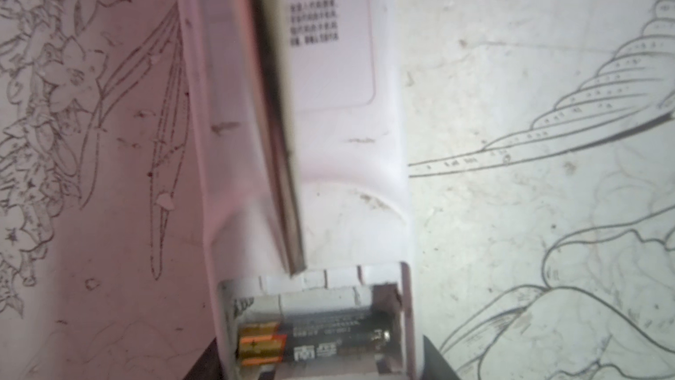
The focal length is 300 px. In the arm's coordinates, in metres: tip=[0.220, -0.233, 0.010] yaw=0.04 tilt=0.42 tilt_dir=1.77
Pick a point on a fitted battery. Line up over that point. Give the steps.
Fitted battery: pixel (342, 333)
Spot straight below the gripper: (318, 355)
Error right in the picture ≈ 0.007 m
Error up in the picture ≈ 0.012 m
Picture right, in the arm's axes = (cos(yaw), sin(yaw)) = (cos(0.04), sin(0.04)) = (0.999, 0.040)
Picture up, in the arm's axes = (-sin(yaw), cos(yaw)) = (-0.040, 0.999)
Move = error right × picture right + error up × picture up = 0.007 × (0.999, 0.040) + 0.012 × (-0.040, 0.999) = (0.007, 0.012) m
Target = tip + move = (0.220, -0.233) + (0.007, 0.012) = (0.227, -0.221) m
Length of the move = √(0.007² + 0.012²) = 0.014 m
Lined up before the move (within 0.02 m)? 0.014 < 0.02, so yes
